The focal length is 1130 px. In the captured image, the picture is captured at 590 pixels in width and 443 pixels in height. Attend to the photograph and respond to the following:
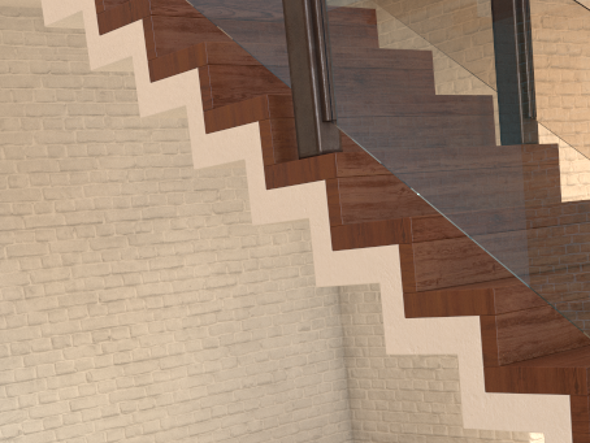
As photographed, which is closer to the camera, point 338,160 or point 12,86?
point 338,160

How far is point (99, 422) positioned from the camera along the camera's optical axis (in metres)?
6.55

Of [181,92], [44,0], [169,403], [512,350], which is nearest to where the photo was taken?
[512,350]

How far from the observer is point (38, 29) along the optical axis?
6.59 meters

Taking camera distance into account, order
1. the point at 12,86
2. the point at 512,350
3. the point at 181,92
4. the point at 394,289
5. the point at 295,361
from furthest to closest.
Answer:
the point at 295,361, the point at 12,86, the point at 181,92, the point at 394,289, the point at 512,350

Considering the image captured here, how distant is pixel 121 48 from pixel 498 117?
1507 millimetres

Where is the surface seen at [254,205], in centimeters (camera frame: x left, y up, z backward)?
(12, 4, -341)

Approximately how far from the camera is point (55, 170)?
258 inches

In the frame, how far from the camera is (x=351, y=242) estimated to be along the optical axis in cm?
311

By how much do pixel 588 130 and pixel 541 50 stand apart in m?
0.22

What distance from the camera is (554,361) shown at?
2.73 meters

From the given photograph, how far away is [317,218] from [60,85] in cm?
377

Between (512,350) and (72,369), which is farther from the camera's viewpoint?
(72,369)

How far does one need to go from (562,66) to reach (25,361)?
14.2 ft

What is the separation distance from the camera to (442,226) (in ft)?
9.93

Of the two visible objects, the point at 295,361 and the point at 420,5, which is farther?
the point at 295,361

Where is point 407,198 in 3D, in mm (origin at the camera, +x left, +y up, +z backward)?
(-319, 60, -3312)

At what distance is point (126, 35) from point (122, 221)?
309cm

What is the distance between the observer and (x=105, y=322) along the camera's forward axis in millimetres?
6661

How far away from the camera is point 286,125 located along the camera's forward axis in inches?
133

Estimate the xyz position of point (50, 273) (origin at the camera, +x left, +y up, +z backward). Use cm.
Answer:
(137, -29, -646)

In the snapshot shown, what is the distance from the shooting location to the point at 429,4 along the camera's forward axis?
2.93 m

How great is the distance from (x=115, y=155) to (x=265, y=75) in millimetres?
3305
